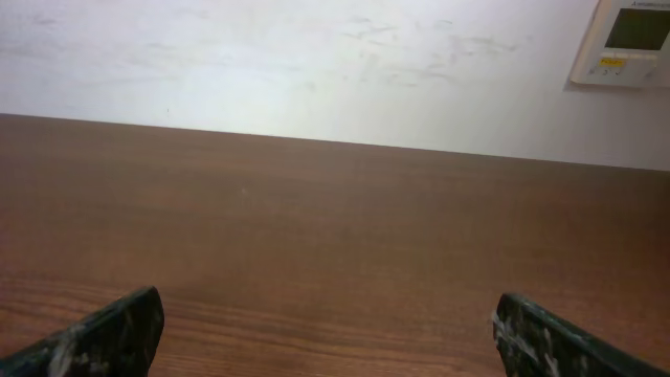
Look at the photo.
Prompt: What's the z-distance of pixel (535,207) from the camera?
A) 78.0 cm
B) 47.0 cm
Response: B

Prompt: Pixel (439,163): how much farther than pixel (578,221)?
A) 8.0 cm
B) 20.1 cm
C) 5.0 cm
D) 12.7 cm
Response: D

Prompt: Give the depth of pixel (441,355) relative to the camera.
A) 16.4 cm
B) 26.9 cm
C) 10.0 cm
Response: B

Prompt: Find the distance between the white wall control panel at (628,41) and the camera.
A) 25.6 cm
B) 13.2 cm
C) 49.5 cm
D) 96.0 cm
Response: C

Prompt: Camera distance of pixel (539,181)?
A) 101.1 cm
B) 53.9 cm
Response: B

